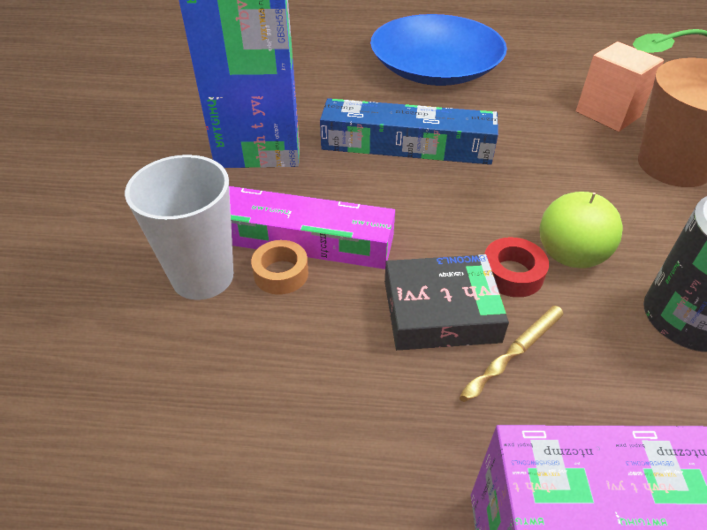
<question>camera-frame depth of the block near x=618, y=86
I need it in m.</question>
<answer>0.647</answer>
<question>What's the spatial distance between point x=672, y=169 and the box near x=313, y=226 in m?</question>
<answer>0.376</answer>
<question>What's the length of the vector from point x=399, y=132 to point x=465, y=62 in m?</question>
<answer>0.233</answer>
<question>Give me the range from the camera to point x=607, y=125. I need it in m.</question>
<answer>0.681</answer>
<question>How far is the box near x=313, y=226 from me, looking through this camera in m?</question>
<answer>0.513</answer>
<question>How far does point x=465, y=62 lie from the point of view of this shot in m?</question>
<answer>0.782</answer>
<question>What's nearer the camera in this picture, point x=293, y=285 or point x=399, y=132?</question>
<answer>point x=293, y=285</answer>
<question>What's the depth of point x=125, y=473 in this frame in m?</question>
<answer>0.395</answer>
